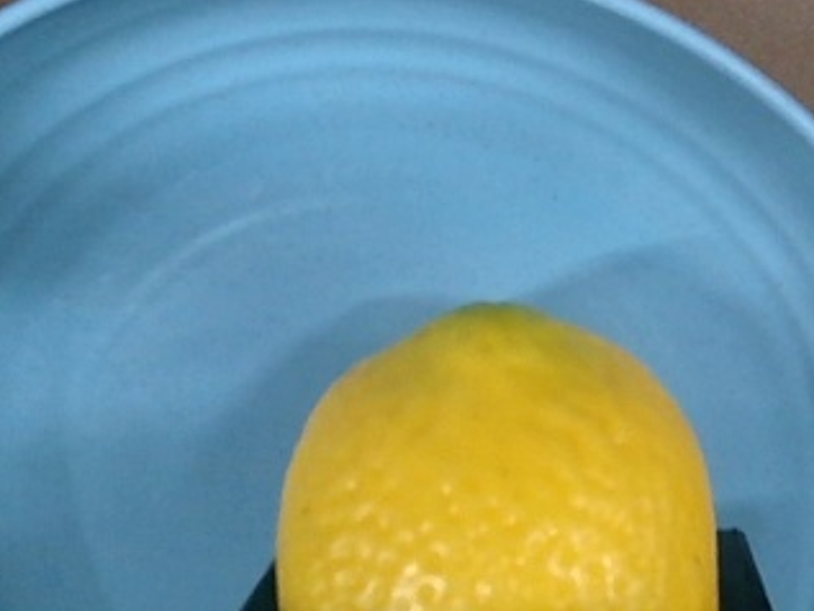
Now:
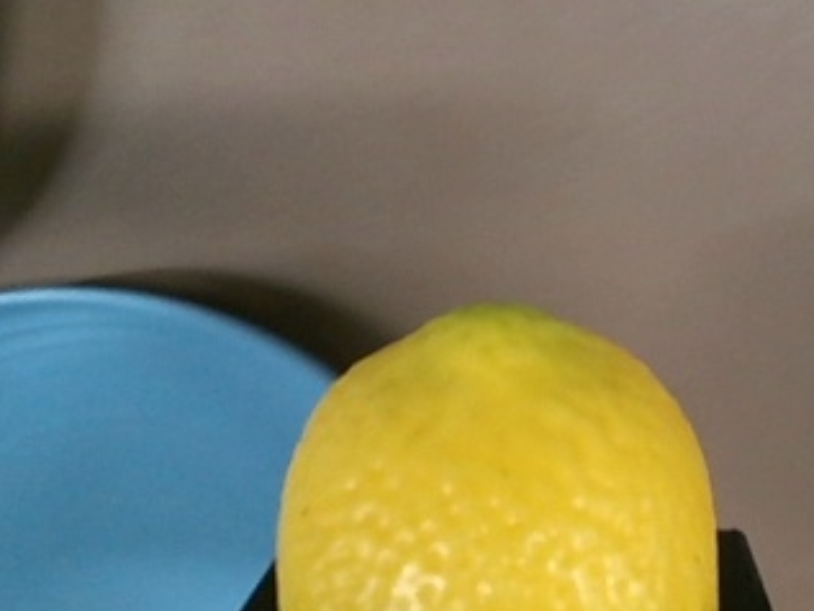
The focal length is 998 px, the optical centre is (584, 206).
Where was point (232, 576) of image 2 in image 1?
hidden
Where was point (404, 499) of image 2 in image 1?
moved
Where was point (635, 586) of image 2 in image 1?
moved
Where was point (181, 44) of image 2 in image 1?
out of view
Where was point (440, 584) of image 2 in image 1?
moved
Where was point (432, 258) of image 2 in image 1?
out of view
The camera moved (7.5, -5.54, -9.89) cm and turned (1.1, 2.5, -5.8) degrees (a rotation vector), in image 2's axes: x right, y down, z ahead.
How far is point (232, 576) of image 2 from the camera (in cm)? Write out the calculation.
Same point in image 1: hidden, so can't triangulate
Depth ≈ 25.6 cm
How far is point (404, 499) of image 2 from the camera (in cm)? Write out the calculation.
Same point in image 1: it moved, so can't triangulate
Depth ≈ 10.9 cm
